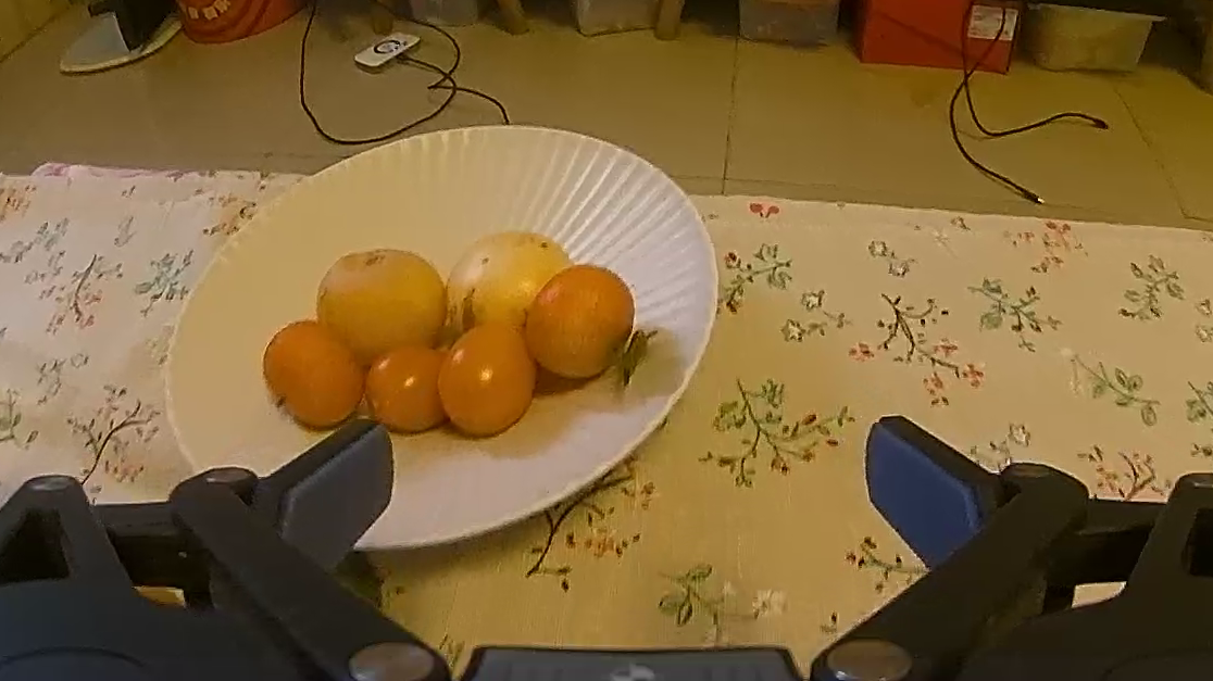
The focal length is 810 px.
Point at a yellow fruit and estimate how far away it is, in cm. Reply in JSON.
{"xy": [378, 299], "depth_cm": 28.3}
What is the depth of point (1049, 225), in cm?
36.1
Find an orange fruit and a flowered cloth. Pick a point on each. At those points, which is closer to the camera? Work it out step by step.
Orange fruit: at (487, 373), depth ≈ 25.9 cm
Flowered cloth: at (1127, 357), depth ≈ 29.4 cm
Comparison: 25.9 < 29.4
Closer: orange fruit
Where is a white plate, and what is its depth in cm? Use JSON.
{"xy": [427, 196], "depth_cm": 35.2}
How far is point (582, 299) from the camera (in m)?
0.257
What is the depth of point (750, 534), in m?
0.252
